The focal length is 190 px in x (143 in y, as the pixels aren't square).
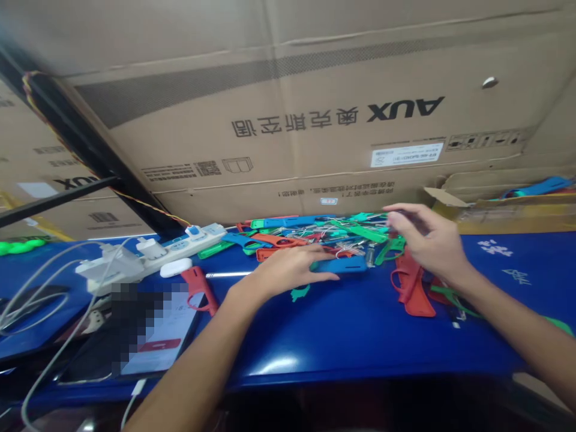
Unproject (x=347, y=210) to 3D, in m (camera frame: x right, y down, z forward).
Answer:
(0.164, -0.021, 0.512)

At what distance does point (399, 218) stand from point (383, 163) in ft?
0.796

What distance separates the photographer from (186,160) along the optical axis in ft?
1.399

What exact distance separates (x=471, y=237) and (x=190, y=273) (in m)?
0.604

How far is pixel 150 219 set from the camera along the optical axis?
1.736 feet

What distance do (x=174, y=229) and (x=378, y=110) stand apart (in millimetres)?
610

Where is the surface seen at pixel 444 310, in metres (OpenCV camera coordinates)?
(0.229, 0.184, 0.264)

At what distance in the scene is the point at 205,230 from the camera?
520 millimetres

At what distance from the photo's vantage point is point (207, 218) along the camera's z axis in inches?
22.12

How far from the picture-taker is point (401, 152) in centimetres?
38.9

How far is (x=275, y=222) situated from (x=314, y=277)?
0.237 meters

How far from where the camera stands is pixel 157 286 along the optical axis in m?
0.428

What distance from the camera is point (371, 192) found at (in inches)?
18.41

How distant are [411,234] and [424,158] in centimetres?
29.6

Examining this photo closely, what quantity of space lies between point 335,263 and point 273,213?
271 mm

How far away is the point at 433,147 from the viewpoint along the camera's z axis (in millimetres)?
379

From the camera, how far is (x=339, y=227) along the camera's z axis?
46.3 centimetres

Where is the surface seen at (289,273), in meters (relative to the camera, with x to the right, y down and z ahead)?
(0.003, 0.106, 0.267)
